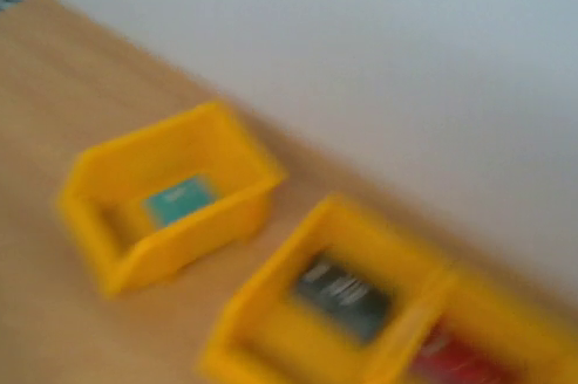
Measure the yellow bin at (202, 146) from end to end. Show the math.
Actual size ≈ 19.0 cm
Opposite edges: (76, 239), (262, 147)
Size in the image = √((262 - 76)² + (239 - 147)²) = 208 px
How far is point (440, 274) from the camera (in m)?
0.372
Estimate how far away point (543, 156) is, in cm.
39.1
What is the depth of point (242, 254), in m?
0.458
